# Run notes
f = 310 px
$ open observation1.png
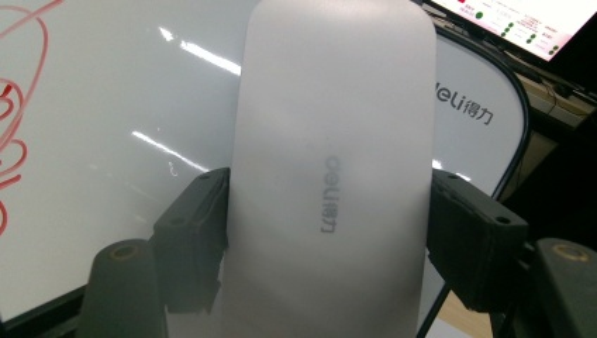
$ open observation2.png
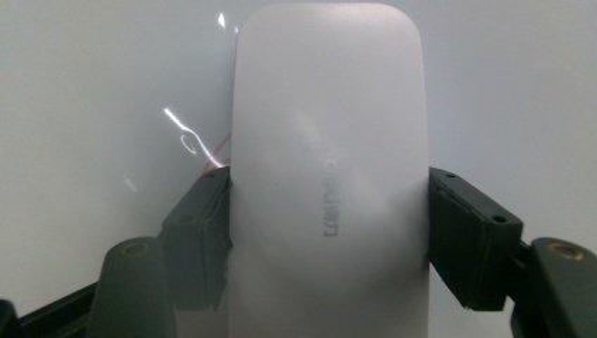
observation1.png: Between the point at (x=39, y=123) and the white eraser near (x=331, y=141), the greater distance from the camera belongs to the point at (x=39, y=123).
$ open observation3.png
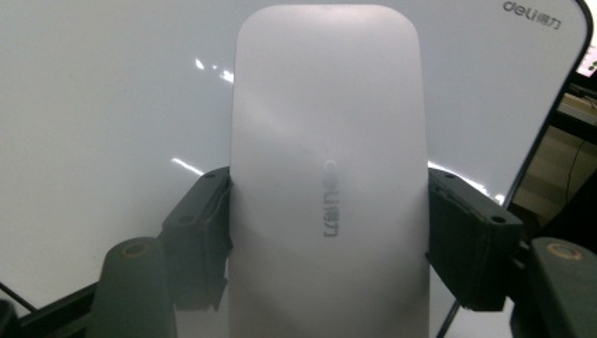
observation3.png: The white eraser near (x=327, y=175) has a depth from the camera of 8.9 cm.
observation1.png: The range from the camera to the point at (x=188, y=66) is 12.6 cm.
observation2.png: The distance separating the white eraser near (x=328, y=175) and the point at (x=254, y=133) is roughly 2.6 cm.
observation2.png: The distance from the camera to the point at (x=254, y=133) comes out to 9.2 cm.
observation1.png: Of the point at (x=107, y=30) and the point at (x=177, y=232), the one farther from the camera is the point at (x=107, y=30).
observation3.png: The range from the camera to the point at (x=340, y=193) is 8.9 cm.
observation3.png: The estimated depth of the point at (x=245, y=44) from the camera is 9.8 cm.
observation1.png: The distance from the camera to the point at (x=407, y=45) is 8.9 cm.
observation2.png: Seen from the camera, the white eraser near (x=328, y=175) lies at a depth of 8.9 cm.
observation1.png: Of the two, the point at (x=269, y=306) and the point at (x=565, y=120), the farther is the point at (x=565, y=120).
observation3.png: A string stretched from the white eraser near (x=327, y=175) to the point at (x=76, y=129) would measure 17.5 cm.
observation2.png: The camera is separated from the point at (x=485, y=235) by 6.8 cm.
